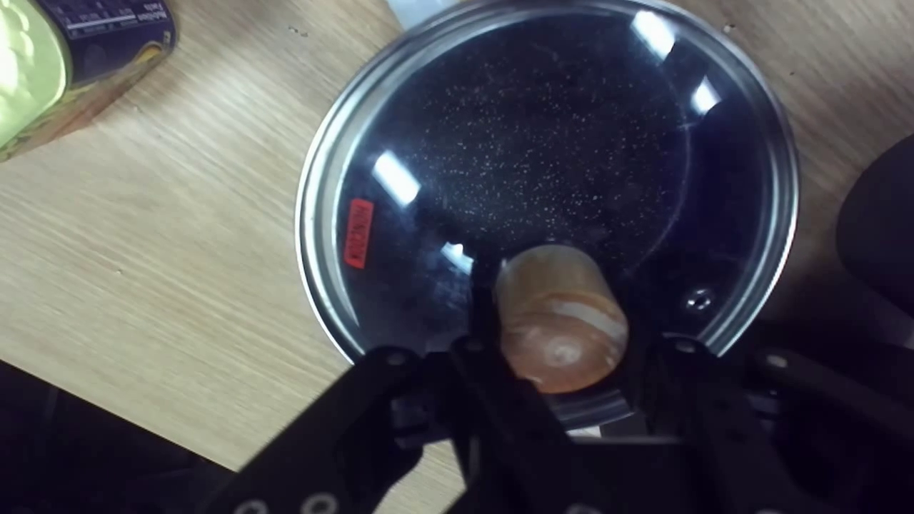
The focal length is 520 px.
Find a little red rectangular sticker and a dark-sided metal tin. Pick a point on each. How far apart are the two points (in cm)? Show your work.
Little red rectangular sticker: pixel (358, 233), depth ≈ 17.9 cm
Dark-sided metal tin: pixel (100, 53), depth ≈ 18.1 cm
Offset in the image plane ≈ 10.9 cm
Depth offset = 18.1 − 17.9 = 0.2 cm
Total distance = √(offset in the image plane² + depth offset²) = √(10.9² + 0.2²) = 10.9 cm
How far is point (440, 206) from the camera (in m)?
0.179
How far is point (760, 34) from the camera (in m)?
0.233
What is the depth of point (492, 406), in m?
0.096
